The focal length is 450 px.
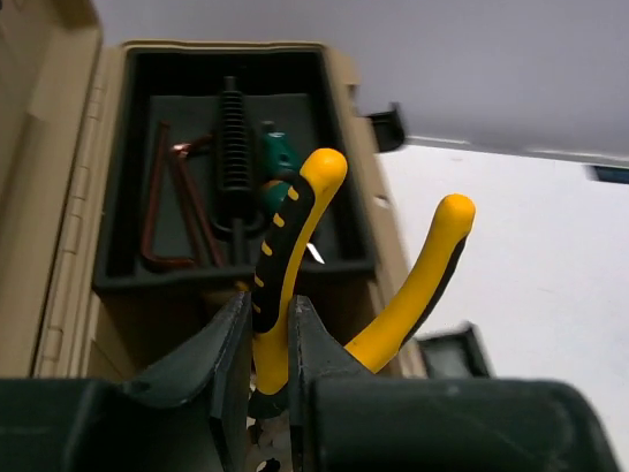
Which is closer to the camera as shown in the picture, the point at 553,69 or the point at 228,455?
the point at 228,455

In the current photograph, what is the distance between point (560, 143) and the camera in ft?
2.38

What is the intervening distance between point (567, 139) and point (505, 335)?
1.230ft

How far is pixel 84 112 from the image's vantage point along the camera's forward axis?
378 millimetres

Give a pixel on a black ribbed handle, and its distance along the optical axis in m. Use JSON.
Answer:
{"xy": [233, 158], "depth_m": 0.376}

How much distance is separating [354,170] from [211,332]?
0.979 feet

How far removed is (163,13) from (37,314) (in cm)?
43.3

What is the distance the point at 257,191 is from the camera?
1.261ft

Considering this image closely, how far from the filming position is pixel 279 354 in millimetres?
140

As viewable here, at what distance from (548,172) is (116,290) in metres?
0.63

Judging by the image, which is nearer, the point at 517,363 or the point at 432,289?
the point at 432,289

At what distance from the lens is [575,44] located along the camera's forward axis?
0.59m

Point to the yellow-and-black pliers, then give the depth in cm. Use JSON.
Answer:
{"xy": [292, 244], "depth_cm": 13.0}

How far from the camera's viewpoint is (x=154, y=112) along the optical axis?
0.46 metres

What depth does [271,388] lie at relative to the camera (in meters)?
0.14

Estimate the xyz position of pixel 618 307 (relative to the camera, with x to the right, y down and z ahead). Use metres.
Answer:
(0.368, 0.088, 0.562)

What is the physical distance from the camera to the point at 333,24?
0.57 meters

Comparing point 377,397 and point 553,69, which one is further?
point 553,69

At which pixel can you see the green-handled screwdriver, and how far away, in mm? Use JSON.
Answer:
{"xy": [279, 155], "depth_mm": 412}

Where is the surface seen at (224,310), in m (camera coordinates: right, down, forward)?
(-0.025, 0.021, 0.125)
